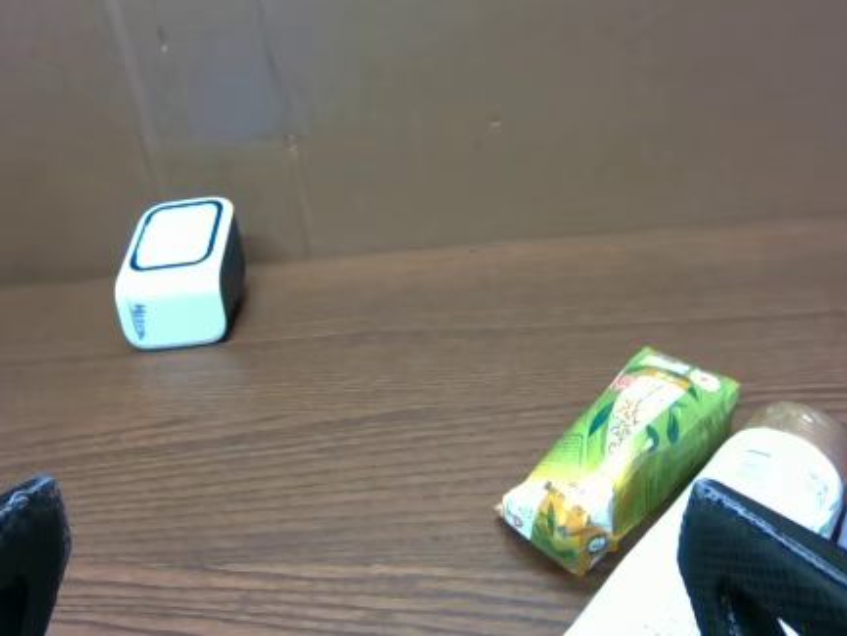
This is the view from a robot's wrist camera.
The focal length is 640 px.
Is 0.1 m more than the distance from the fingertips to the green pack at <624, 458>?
nope
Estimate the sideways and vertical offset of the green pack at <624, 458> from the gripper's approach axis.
right 0.112 m and down 0.117 m
